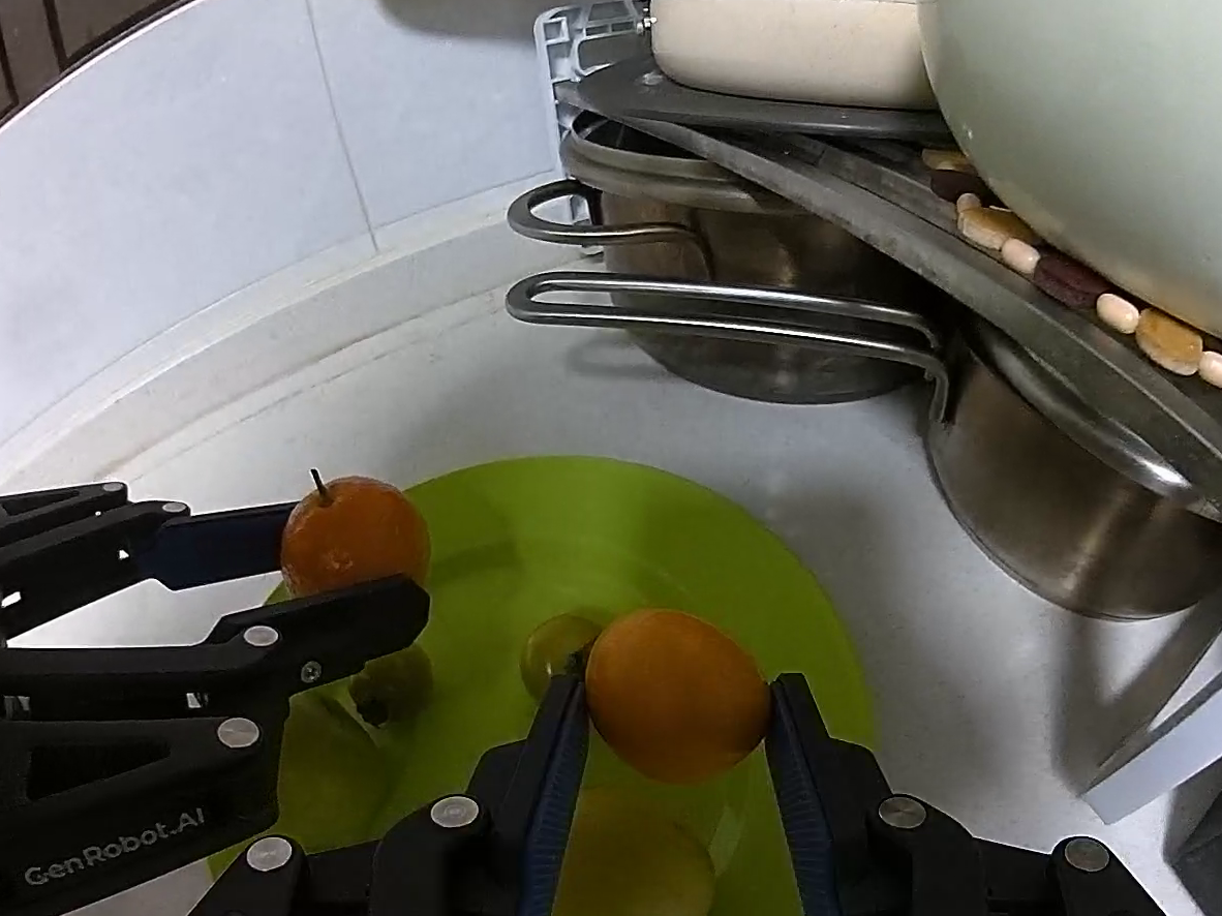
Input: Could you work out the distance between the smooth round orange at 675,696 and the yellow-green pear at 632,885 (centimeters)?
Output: about 4.9cm
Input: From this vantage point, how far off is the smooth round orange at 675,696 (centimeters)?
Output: about 10.8cm
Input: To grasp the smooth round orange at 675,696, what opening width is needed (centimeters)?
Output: about 3.5cm
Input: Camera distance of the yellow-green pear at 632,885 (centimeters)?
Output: about 11.9cm
